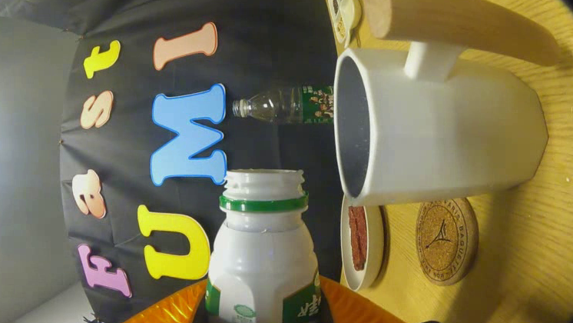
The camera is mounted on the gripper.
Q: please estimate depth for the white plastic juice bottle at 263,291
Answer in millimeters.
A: Looking through the camera, the white plastic juice bottle at 263,291 is about 83 mm away.
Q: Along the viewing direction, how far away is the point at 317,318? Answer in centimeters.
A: Looking through the camera, the point at 317,318 is about 9.5 cm away.
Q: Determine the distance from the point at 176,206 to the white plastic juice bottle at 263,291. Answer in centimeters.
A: Between the point at 176,206 and the white plastic juice bottle at 263,291, the distance is 79.2 cm.
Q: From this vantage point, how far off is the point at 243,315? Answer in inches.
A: Relative to the camera, the point at 243,315 sits at a depth of 3.2 in.
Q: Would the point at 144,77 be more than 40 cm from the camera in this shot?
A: Yes
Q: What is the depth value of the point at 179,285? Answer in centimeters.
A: The distance from the camera to the point at 179,285 is 77.3 cm.
